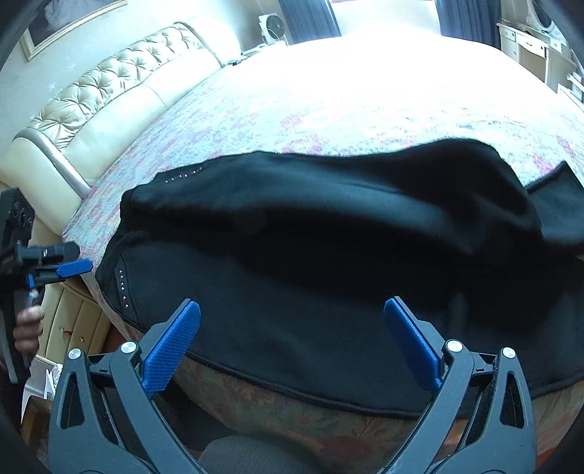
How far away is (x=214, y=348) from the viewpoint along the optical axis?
18.1 cm

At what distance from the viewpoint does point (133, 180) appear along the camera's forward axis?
525 mm

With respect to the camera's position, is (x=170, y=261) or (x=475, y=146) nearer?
(x=475, y=146)

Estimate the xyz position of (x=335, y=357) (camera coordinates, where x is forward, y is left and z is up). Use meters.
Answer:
(0.151, -0.032, -0.092)

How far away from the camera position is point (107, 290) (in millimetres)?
289

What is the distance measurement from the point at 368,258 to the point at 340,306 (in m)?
0.047

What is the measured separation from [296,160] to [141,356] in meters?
0.269

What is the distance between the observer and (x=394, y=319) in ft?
0.316

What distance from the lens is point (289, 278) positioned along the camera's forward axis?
0.650ft

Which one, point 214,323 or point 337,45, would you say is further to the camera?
point 337,45

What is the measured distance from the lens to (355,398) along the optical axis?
0.421 feet

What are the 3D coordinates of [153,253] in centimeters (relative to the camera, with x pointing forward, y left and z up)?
(28.4, 20.3, -2.5)

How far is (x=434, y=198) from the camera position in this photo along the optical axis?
0.573ft

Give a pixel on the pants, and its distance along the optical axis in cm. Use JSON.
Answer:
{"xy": [310, 255], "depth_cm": 20.3}

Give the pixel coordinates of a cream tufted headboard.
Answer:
[110, 80]

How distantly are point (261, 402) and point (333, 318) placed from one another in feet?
0.314

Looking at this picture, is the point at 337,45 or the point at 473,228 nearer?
the point at 473,228

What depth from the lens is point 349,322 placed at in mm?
163

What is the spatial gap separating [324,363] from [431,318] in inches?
3.53
